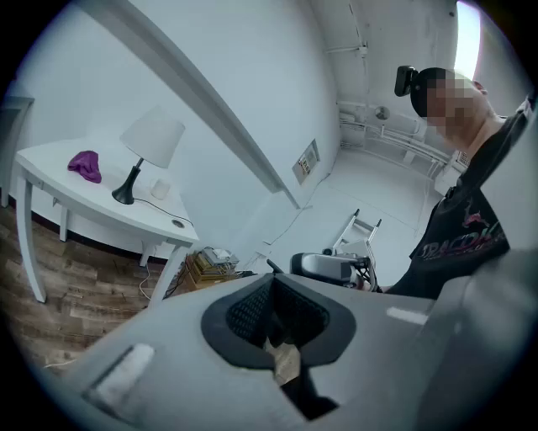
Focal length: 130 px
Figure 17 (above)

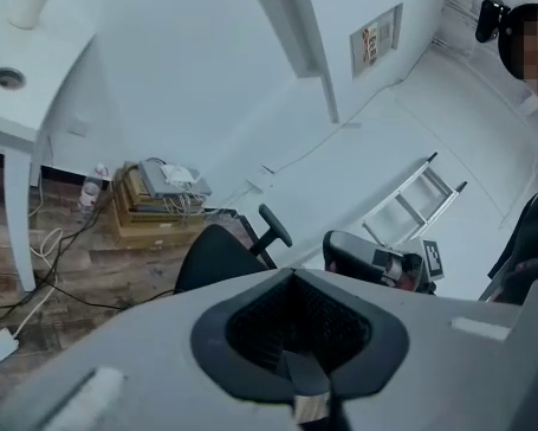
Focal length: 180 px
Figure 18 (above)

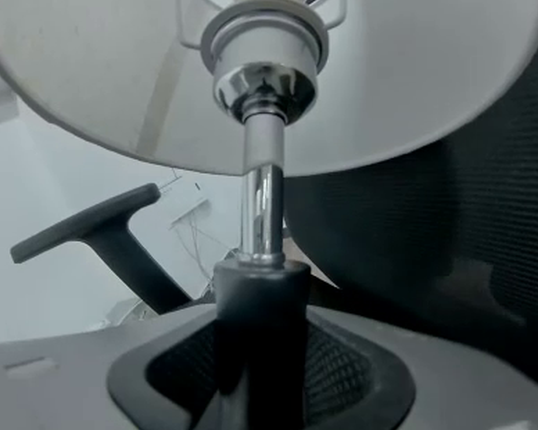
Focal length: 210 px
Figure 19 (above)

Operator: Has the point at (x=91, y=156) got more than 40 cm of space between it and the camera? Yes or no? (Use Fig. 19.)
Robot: yes
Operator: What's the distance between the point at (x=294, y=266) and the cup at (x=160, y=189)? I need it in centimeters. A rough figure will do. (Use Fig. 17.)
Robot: 75 cm
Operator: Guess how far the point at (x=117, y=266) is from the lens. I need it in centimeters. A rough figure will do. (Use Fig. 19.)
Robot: 25 cm
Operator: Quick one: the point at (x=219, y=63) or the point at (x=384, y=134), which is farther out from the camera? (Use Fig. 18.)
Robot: the point at (x=384, y=134)
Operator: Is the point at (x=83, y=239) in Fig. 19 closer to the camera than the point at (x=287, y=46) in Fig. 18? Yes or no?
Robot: yes
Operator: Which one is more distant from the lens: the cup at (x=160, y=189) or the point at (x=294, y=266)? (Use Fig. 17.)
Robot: the cup at (x=160, y=189)
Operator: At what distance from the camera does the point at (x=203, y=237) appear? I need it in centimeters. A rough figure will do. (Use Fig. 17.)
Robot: 122 cm
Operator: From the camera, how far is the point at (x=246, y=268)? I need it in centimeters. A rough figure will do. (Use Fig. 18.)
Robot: 72 cm
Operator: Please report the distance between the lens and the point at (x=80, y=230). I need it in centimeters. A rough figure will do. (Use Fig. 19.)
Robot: 21 cm
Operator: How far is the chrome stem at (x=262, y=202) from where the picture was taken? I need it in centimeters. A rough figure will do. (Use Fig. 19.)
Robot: 8 cm
